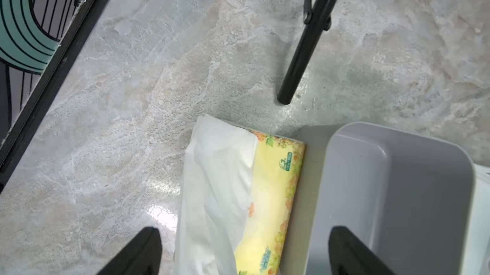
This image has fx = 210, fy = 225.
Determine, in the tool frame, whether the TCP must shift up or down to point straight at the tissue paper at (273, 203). The gripper should go down.
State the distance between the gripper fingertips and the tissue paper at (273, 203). I'd put it at 9.1 centimeters.
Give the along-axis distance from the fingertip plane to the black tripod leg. 13.6 centimeters or so.
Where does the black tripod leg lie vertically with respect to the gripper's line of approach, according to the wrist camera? About 5.3 centimeters up.
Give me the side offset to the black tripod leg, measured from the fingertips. About 5.3 centimeters to the right.
